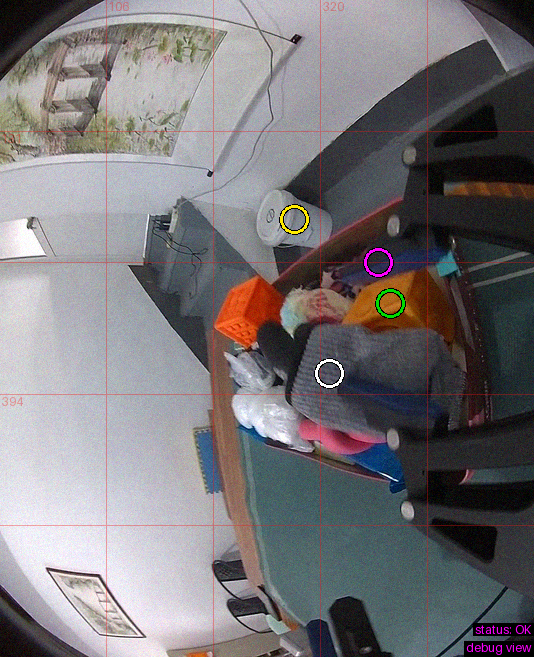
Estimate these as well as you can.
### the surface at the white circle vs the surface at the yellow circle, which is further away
the surface at the yellow circle

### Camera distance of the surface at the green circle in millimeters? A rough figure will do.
123 mm

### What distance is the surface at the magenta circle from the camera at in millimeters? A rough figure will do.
86 mm

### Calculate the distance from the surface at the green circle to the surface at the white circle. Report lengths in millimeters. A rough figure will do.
49 mm

